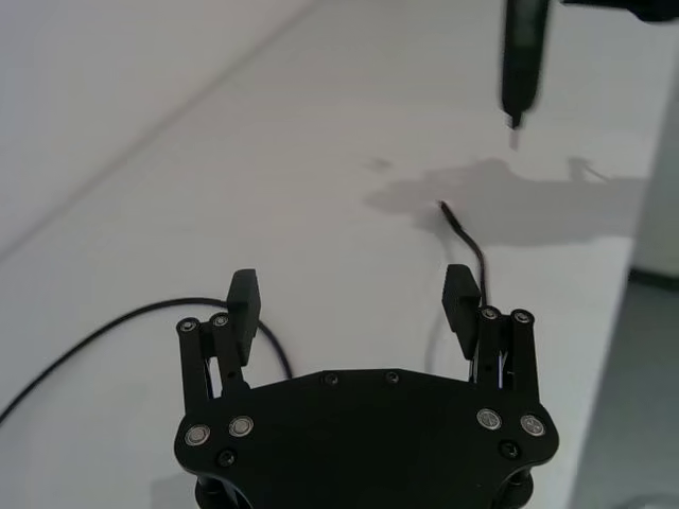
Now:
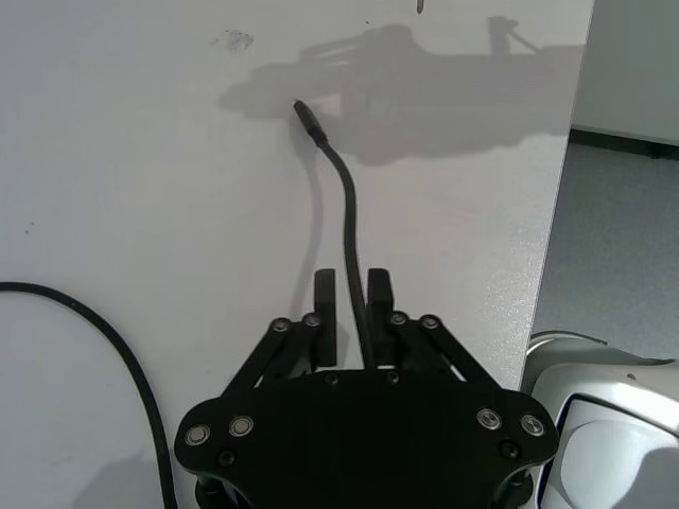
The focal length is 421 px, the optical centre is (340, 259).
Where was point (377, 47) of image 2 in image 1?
[482, 173]
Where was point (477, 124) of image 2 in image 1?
[557, 226]
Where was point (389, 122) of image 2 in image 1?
[489, 220]
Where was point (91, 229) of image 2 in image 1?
[270, 271]
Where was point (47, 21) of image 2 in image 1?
[258, 149]
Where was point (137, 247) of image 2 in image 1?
[299, 285]
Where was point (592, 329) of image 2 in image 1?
out of view
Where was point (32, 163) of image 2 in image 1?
[237, 228]
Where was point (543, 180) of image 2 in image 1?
[611, 267]
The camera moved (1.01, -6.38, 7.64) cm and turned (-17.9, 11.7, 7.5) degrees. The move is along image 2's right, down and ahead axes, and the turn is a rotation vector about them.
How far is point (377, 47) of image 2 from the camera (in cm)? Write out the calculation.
Match in image 1: (482, 173)
Lens distortion: small
Without the rotation = (482, 173) rotated by (17.9, -11.7, -7.5) degrees = (380, 15)
Parallax in y = 15 - 47 = -32 px
Pixels from centre = 15 - 259 = -244 px
Depth = (focal length * move down - pixels from centre * move ahead) / parallax = (421 * (-6.38) - (-244) * 7.64) / (-32) = (-2685.98 - (-1864.16)) / (-32) = -821.82 / (-32) = 25.7 cm
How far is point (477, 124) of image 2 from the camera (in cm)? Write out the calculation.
Match in image 1: (557, 226)
Lens distortion: small
Without the rotation = (557, 226) rotated by (17.9, -11.7, -7.5) degrees = (455, 71)
Parallax in y = 71 - 124 = -53 px
Pixels from centre = 71 - 259 = -188 px
Depth = (focal length * move down - pixels from centre * move ahead) / parallax = (421 * (-6.38) - (-188) * 7.64) / (-53) = (-2685.98 - (-1436.32)) / (-53) = -1249.66 / (-53) = 23.6 cm
